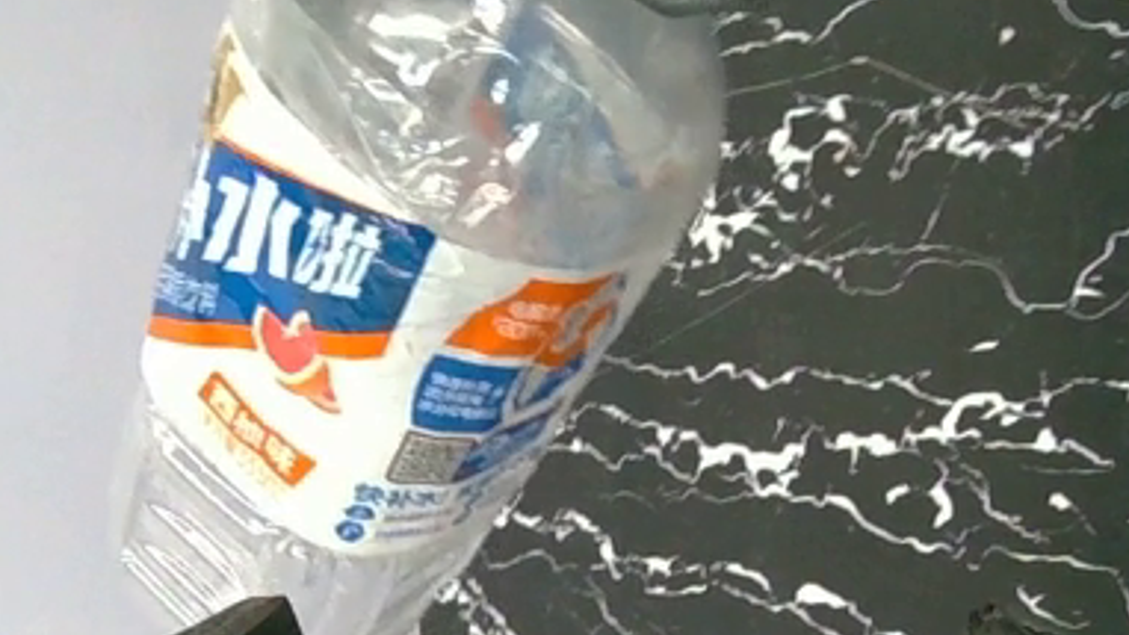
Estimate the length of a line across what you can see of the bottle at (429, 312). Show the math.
Actual span ≈ 6.5 cm
Endpoints: (189, 184), (577, 391)
Apparent span = √((577 - 189)² + (391 - 184)²) = 440 px
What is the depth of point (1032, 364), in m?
0.39
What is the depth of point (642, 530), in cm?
56.7
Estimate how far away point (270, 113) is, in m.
0.15
